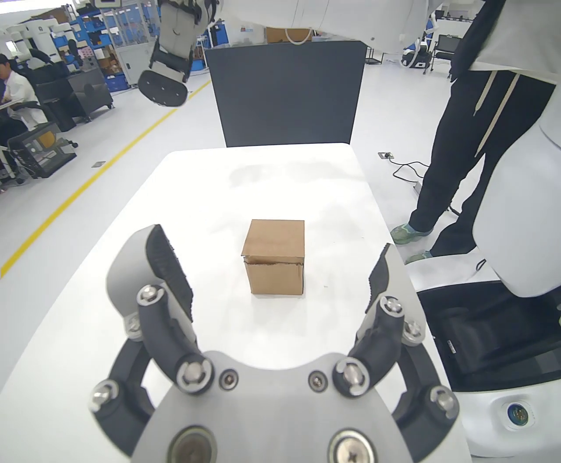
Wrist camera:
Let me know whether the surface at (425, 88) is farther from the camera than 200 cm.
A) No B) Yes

B

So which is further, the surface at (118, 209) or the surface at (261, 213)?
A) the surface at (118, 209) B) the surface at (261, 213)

A

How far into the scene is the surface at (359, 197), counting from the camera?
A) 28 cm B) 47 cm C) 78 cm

B

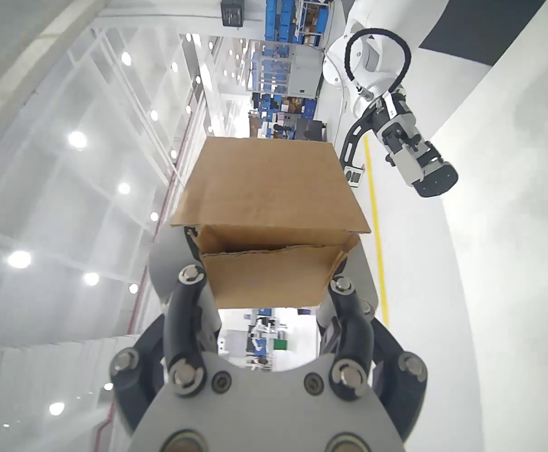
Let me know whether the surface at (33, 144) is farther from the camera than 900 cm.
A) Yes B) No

B

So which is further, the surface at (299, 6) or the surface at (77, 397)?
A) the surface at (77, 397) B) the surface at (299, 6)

B

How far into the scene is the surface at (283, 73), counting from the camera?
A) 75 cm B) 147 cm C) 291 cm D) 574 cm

D

